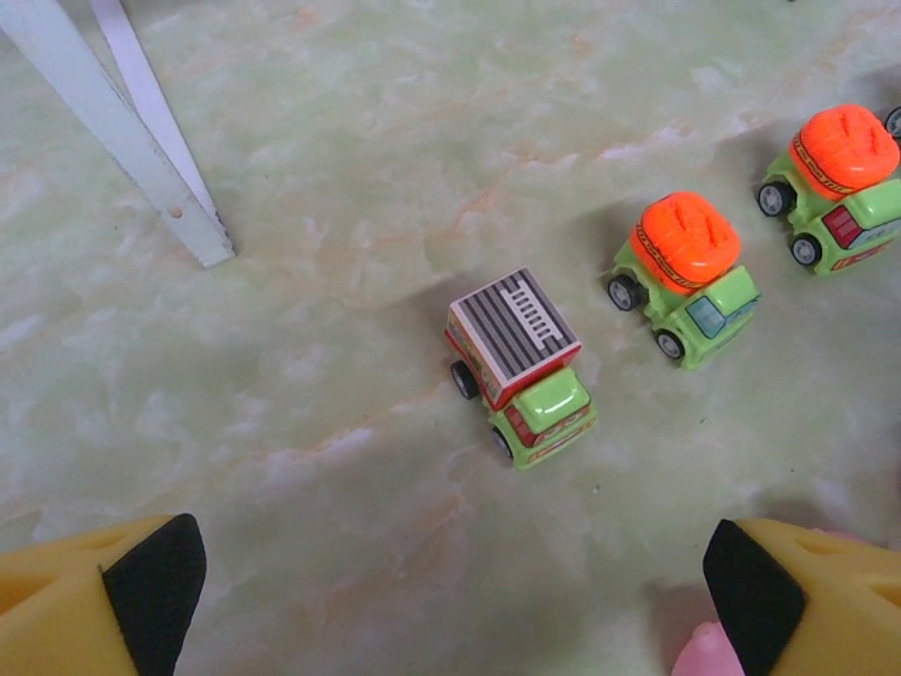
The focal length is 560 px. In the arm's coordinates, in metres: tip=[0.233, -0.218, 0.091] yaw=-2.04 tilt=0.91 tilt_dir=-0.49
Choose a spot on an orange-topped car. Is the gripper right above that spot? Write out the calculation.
Orange-topped car: at (677, 271)
Spot straight below the gripper: (448, 537)
Offset right in the image ~ 0.066 m
Offset up in the image ~ 0.075 m
Image right, in the arm's axes = (cos(yaw), sin(yaw)) = (cos(-2.04), sin(-2.04)) = (-0.452, -0.892)
Image up, in the arm's axes = (-sin(yaw), cos(yaw)) = (0.892, -0.452)
Move = offset right * image right + offset up * image up = 0.066 * (-0.452, -0.892) + 0.075 * (0.892, -0.452) = (0.037, -0.093) m
New position = tip + move = (0.233, -0.218) + (0.037, -0.093) = (0.270, -0.311) m
Length of the move = sqrt(0.037**2 + (-0.093)**2) = 0.100 m
Lined up (within 0.02 m)? 0.100 >= 0.02, so no
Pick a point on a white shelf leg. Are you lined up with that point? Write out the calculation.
White shelf leg: at (38, 27)
Spot straight below the gripper: (448, 537)
Offset right in the image ~ -0.085 m
Offset up in the image ~ 0.088 m
Image right, in the arm's axes = (cos(yaw), sin(yaw)) = (cos(-2.04), sin(-2.04)) = (-0.452, -0.892)
Image up, in the arm's axes = (-sin(yaw), cos(yaw)) = (0.892, -0.452)
Move = offset right * image right + offset up * image up = -0.085 * (-0.452, -0.892) + 0.088 * (0.892, -0.452) = (0.117, 0.036) m
New position = tip + move = (0.233, -0.218) + (0.117, 0.036) = (0.350, -0.182) m
Length of the move = sqrt(0.117**2 + 0.036**2) = 0.122 m
Lined up (within 0.02 m)? 0.122 >= 0.02, so no
